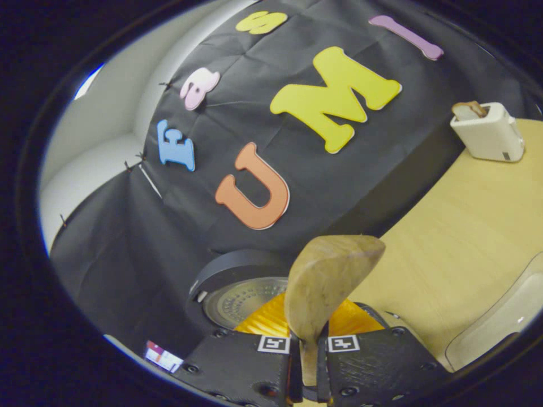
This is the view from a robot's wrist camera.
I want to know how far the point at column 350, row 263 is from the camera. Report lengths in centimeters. Somewhere near 6.9 cm.
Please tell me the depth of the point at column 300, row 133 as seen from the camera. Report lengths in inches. Somewhere near 23.4 in.
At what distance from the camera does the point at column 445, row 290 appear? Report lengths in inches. The depth is 8.5 in.
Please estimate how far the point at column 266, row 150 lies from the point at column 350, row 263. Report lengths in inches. My estimate is 25.9 in.
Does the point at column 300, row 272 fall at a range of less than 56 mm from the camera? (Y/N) N
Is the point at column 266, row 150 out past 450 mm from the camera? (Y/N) Y
